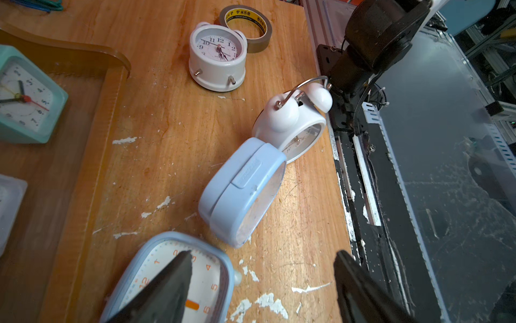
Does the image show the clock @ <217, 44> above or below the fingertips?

above

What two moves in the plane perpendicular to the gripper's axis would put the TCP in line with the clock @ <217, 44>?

6.3 centimetres to the left; 10.5 centimetres up

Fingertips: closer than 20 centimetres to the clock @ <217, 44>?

nope

